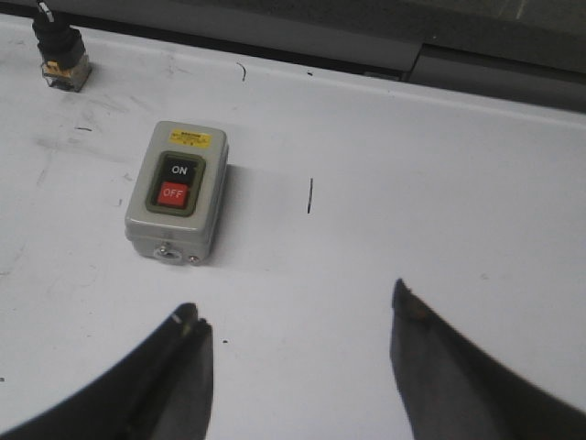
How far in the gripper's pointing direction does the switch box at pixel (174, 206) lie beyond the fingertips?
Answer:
191 millimeters
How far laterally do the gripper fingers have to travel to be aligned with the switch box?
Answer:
left 84 millimeters
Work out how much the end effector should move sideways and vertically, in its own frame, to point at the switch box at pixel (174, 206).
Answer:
left 84 millimeters, down 36 millimeters
